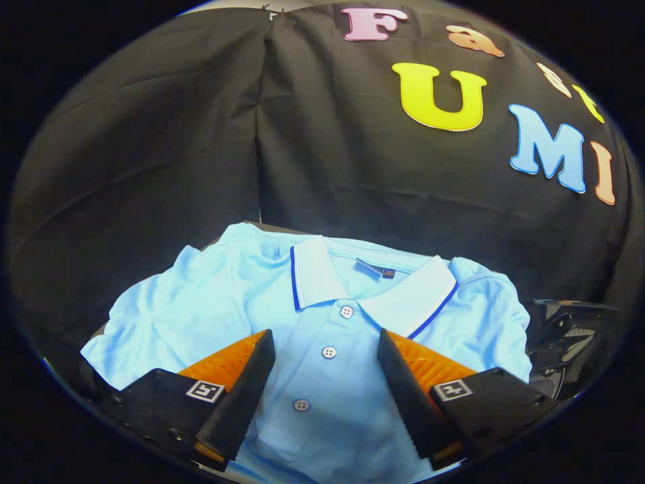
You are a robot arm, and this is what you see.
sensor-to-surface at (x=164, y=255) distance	23 inches
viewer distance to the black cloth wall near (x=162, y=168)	19 inches
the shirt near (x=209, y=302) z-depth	6 inches
